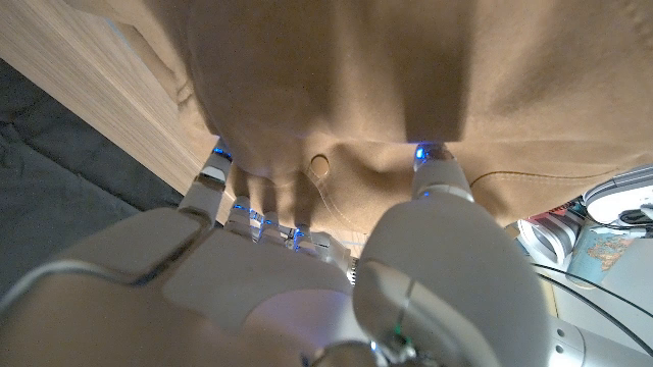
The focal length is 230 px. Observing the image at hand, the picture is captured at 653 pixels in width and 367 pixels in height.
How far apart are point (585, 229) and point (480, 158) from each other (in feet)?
4.97

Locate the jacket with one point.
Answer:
[408, 71]

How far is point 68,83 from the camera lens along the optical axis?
0.34 metres

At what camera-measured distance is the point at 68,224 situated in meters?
0.49

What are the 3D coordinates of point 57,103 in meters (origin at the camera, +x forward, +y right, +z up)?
(0.443, -0.518, 0.155)

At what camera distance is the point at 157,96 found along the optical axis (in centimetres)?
31.8

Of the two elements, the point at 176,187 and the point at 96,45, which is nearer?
the point at 96,45

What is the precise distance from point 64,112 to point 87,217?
21.1 centimetres

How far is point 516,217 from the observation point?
7.80 inches

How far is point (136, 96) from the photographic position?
328mm

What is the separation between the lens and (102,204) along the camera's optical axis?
53.3cm

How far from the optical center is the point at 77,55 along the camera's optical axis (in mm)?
290

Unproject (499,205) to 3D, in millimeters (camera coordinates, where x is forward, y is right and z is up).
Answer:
(189, 148, -13)

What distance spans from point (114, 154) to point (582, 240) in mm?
1867

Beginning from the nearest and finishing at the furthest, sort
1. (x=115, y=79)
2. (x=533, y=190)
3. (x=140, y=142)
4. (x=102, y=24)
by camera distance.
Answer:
(x=533, y=190) < (x=102, y=24) < (x=115, y=79) < (x=140, y=142)

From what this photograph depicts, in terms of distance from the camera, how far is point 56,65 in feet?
1.03

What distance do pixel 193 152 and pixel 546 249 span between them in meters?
1.70

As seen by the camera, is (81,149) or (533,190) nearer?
(533,190)
